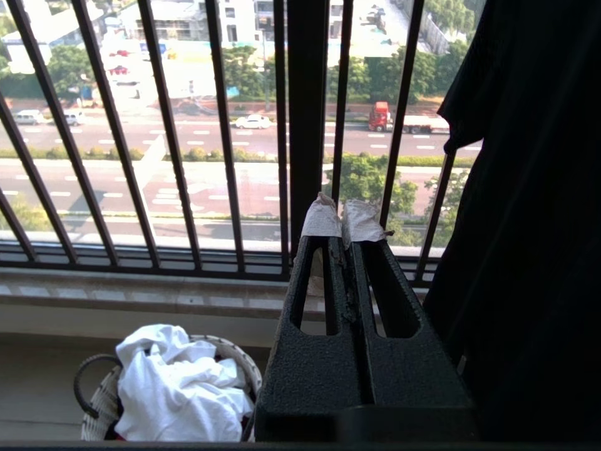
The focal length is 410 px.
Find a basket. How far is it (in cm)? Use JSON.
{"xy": [101, 414], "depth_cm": 91.8}
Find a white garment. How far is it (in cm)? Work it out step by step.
Pixel: (188, 404)
Edges: (119, 382), (245, 383)
Size in the image = √((245 - 119)² + (383 - 382)²) = 126 px
Physical size ≈ 27.9 cm
Distance = focal length · physical size / size in the image = 410 · 27.9 / 126 = 90.8 cm
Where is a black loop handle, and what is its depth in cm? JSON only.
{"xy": [107, 357], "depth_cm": 94.3}
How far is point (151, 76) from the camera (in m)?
0.886
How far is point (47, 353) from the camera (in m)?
1.370
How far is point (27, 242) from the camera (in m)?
1.207
